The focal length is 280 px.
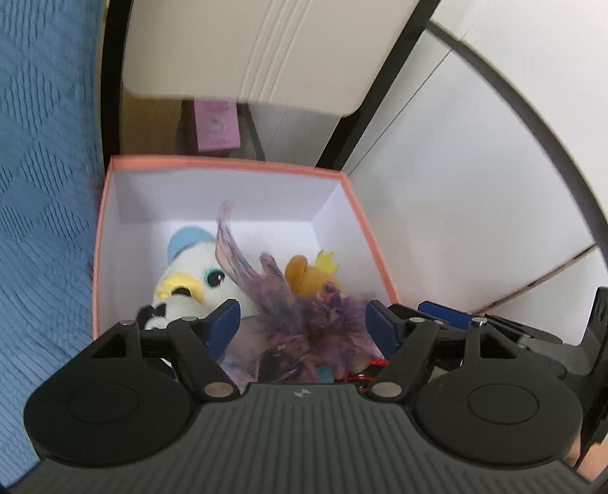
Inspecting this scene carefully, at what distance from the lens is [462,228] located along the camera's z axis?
12.40 inches

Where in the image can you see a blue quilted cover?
[42,190]

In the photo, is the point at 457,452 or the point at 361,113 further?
the point at 361,113

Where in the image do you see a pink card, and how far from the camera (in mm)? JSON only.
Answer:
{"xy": [217, 125], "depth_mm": 787}

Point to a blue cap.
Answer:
(188, 237)

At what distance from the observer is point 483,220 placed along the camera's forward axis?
28.9cm

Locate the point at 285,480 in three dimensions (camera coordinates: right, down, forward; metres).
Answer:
(-0.004, 0.040, 0.037)

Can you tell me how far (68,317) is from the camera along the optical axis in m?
0.186

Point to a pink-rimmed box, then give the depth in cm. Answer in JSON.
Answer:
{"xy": [365, 228], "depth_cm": 33.4}

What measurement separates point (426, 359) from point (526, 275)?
277 mm

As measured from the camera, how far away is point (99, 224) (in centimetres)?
21.1

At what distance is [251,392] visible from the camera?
6.1 cm

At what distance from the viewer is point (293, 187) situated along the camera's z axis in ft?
1.227

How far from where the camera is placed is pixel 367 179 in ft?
1.569

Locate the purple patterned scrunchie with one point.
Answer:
(300, 319)

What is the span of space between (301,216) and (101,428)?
0.383m

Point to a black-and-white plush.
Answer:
(152, 319)

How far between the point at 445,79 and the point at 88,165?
0.469 meters

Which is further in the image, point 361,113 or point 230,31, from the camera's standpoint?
point 361,113

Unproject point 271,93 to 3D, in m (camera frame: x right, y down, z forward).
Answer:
(-0.042, -0.194, 0.308)

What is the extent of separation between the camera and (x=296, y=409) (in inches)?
2.17

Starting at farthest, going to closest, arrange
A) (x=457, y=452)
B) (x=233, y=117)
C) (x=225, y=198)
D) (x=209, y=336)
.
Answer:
(x=233, y=117), (x=225, y=198), (x=209, y=336), (x=457, y=452)

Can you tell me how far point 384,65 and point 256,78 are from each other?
174 millimetres
